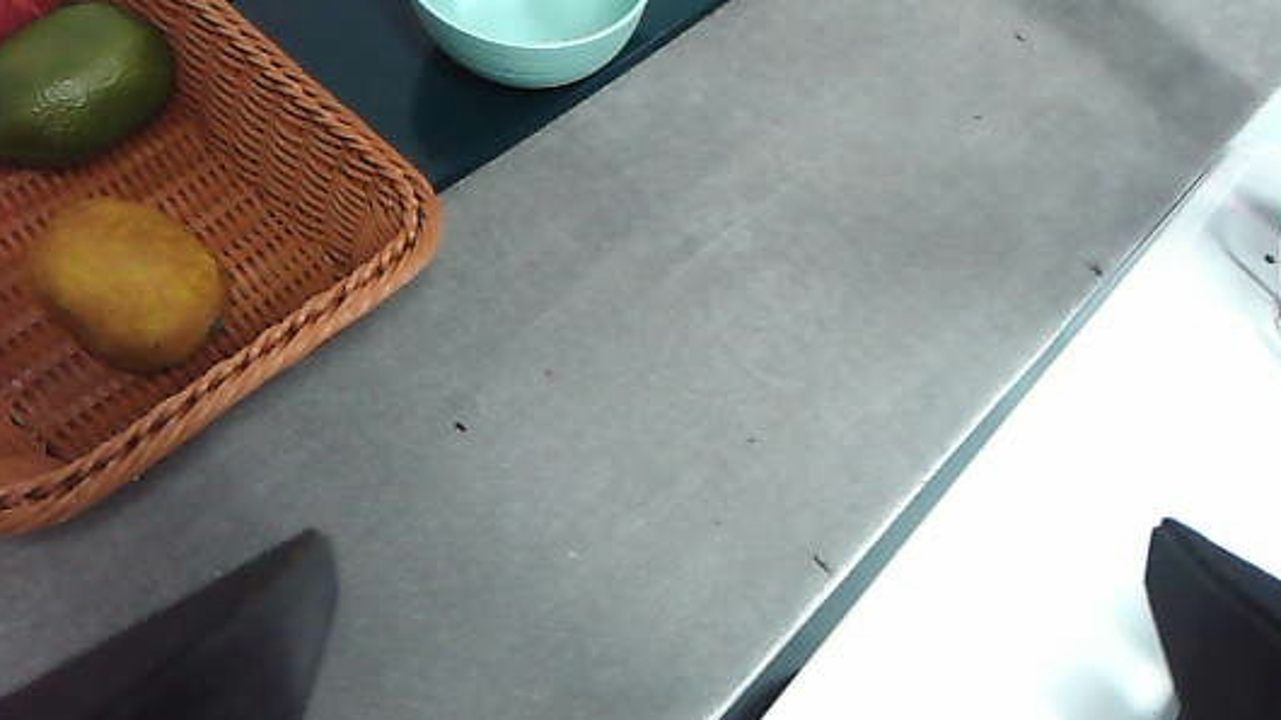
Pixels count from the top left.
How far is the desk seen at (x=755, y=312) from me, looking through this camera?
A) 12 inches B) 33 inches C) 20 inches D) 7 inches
C
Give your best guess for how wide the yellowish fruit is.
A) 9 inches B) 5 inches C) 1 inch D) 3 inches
D
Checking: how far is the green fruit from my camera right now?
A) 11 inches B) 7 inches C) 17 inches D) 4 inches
C
